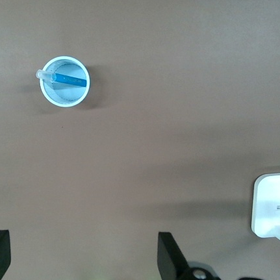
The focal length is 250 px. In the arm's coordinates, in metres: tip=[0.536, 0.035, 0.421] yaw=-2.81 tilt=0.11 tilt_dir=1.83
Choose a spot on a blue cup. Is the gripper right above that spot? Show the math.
Blue cup: at (64, 104)
Going straight down, the gripper lands at: (97, 132)
Error right in the picture ~ -0.058 m
Error up in the picture ~ 0.069 m
Picture right, in the arm's axes = (cos(yaw), sin(yaw)) = (cos(-2.81), sin(-2.81)) = (-0.946, -0.326)
Picture up, in the arm's axes = (-sin(yaw), cos(yaw)) = (0.326, -0.946)
Move = error right * picture right + error up * picture up = -0.058 * (-0.946, -0.326) + 0.069 * (0.326, -0.946) = (0.077, -0.046) m
Target = tip + move = (0.536, 0.035) + (0.077, -0.046) = (0.613, -0.011) m
Distance to move = sqrt(0.077**2 + (-0.046)**2) = 0.090 m
Lined up (within 0.02 m)? 0.090 >= 0.02, so no
